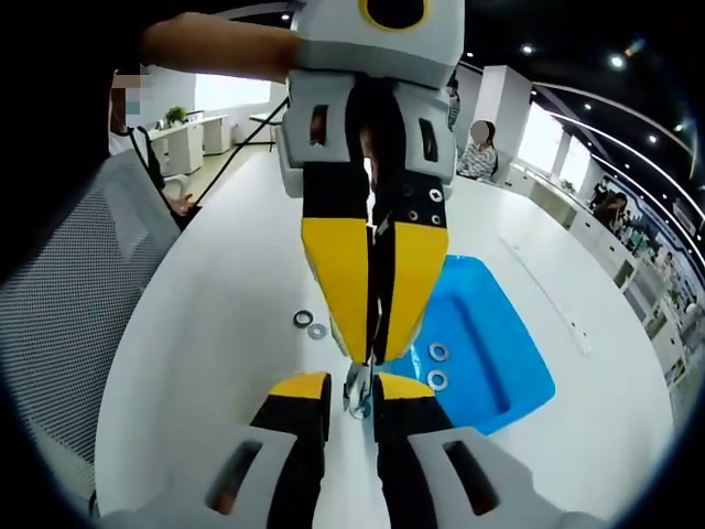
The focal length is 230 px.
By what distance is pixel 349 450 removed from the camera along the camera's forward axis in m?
0.123

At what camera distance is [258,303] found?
0.210 m

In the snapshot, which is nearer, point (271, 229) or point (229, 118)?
point (271, 229)

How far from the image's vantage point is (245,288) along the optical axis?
221mm

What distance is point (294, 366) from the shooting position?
0.553 feet

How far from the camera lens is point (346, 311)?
6.9 cm

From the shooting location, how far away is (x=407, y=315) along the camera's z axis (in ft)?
0.237

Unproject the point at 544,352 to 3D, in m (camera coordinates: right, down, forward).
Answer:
(0.236, 0.102, 0.202)

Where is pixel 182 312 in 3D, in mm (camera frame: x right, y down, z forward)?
(-169, 42, 181)

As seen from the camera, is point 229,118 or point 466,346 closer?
point 466,346

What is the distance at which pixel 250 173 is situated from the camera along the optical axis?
19.11 inches

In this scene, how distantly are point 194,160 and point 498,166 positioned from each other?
148.68 inches

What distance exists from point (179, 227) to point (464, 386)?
1.360 feet

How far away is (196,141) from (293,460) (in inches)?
148.00

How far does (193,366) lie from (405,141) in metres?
0.211

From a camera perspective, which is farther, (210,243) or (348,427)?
(210,243)

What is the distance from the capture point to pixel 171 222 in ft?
0.854

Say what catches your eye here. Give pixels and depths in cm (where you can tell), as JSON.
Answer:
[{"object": "blue container", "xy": [496, 353], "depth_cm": 18.4}, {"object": "tweezers", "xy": [358, 402]}]
